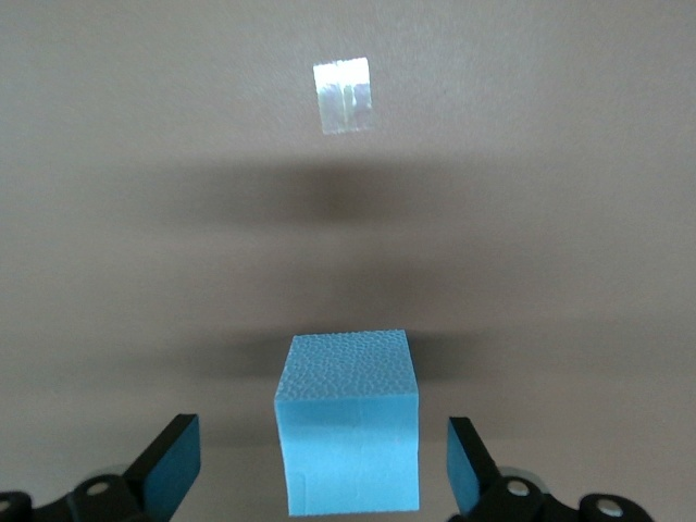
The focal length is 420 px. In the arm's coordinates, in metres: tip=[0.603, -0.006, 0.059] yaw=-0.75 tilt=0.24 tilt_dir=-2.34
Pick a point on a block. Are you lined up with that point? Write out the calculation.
Block: at (350, 419)
Where the gripper would land: (327, 402)
Gap right in the picture: about 0.010 m
Gap up in the picture: about -0.007 m
Picture right, in the arm's axes = (cos(yaw), sin(yaw)) = (cos(-0.75), sin(-0.75)) = (0.732, -0.682)
Picture up, in the arm's axes = (-sin(yaw), cos(yaw)) = (0.682, 0.732)
Move = gap right * picture right + gap up * picture up = 0.010 * (0.732, -0.682) + (-0.007) * (0.682, 0.732) = (0.003, -0.012) m
New position = tip + move = (0.603, -0.006) + (0.003, -0.012) = (0.606, -0.018) m
Distance to move = sqrt(0.003^2 + (-0.012)^2) = 0.012 m
Lined up (within 0.02 m)? 0.012 < 0.02, so yes
